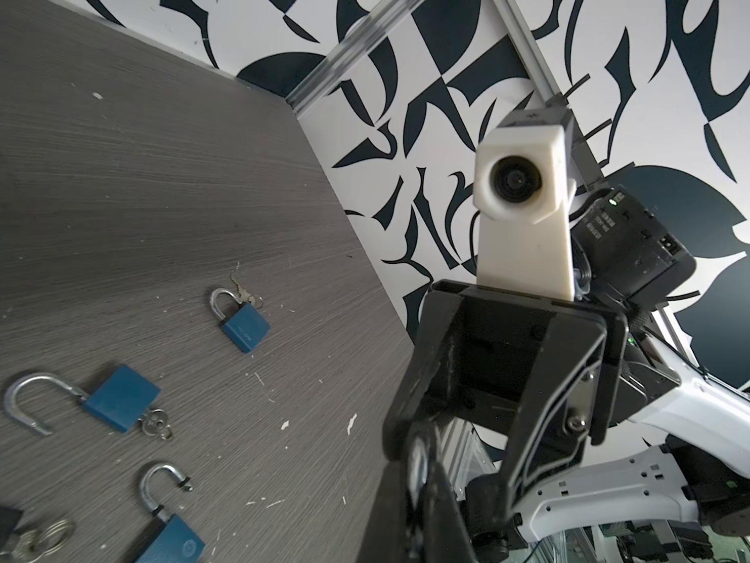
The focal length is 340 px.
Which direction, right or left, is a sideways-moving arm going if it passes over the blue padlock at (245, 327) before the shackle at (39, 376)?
left
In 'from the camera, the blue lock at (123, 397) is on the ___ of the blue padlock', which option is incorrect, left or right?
right
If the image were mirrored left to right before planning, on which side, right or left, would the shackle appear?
right
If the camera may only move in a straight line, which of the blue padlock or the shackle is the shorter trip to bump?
the shackle
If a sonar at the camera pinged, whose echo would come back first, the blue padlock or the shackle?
the shackle
